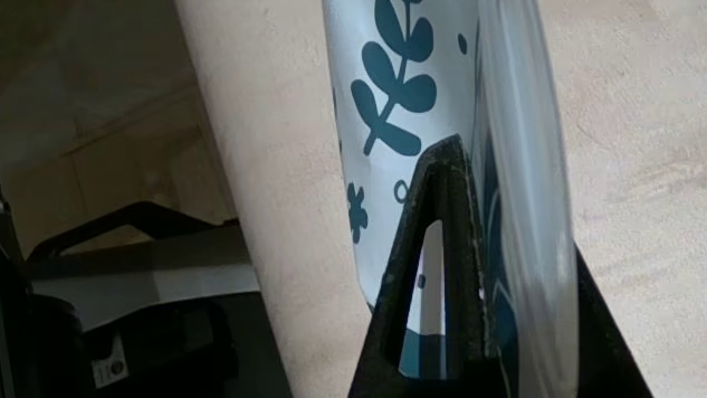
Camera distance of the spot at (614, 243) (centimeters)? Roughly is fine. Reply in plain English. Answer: The z-distance from the camera to the spot at (614, 243) is 17 cm.
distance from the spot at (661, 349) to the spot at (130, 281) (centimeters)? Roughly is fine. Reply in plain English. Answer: A string stretched from the spot at (661, 349) to the spot at (130, 281) would measure 68 cm.
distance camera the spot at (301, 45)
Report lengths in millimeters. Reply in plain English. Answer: Along the camera's viewing axis, the spot at (301, 45) is 212 mm out.
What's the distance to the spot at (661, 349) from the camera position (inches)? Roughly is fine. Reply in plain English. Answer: The estimated depth of the spot at (661, 349) from the camera is 6 in.
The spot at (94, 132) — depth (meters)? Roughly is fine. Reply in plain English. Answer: The spot at (94, 132) is at a depth of 1.18 m.
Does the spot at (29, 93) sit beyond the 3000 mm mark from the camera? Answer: No.
